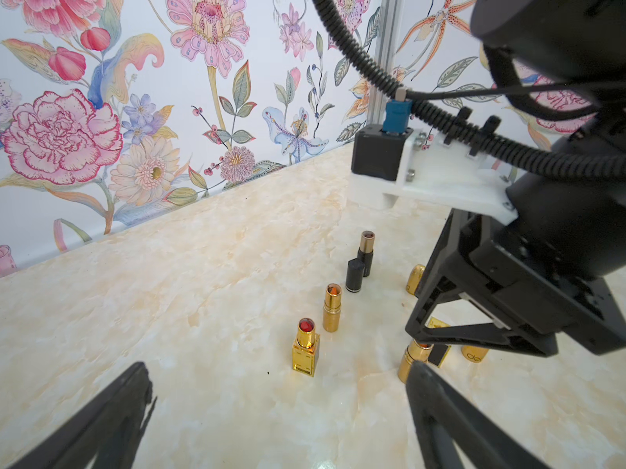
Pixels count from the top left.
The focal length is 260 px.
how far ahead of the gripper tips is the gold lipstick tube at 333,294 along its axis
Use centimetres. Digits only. 16.0
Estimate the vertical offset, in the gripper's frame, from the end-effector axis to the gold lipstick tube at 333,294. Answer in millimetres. down 99
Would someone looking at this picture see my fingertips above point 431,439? yes
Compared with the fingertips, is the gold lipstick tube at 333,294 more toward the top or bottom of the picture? top
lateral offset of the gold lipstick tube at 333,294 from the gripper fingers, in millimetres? right 59
